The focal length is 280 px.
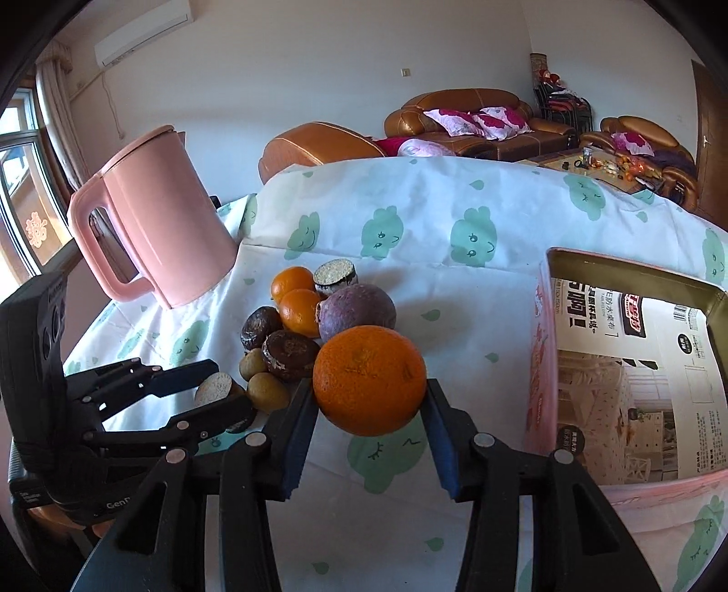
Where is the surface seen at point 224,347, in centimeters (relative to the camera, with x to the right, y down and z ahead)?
(-12.2, 2.9, 21.8)

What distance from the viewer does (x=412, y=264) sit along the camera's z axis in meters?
0.240

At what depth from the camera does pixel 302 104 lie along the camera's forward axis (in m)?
1.747

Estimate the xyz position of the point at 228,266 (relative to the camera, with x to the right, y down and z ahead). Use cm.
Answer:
(-18.2, -6.2, 33.0)

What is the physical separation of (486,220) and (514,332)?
115 millimetres

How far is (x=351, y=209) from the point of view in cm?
28.9

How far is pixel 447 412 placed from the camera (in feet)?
0.288

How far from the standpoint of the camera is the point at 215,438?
0.160 meters

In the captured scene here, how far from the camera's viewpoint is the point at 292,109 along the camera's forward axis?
1734mm

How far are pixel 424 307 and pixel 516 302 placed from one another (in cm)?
7.1

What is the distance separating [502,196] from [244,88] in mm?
2268

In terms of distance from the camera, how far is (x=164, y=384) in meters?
0.153

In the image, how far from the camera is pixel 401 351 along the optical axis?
0.345ft

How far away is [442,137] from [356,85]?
36.34 inches

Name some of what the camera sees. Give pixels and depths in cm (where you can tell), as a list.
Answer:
- pink tin box (632, 364)
- pink kettle (154, 227): 24.0 cm

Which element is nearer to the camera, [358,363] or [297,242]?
[358,363]

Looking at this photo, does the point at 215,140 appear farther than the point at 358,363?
Yes

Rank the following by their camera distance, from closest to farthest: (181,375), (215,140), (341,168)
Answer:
(181,375) < (341,168) < (215,140)
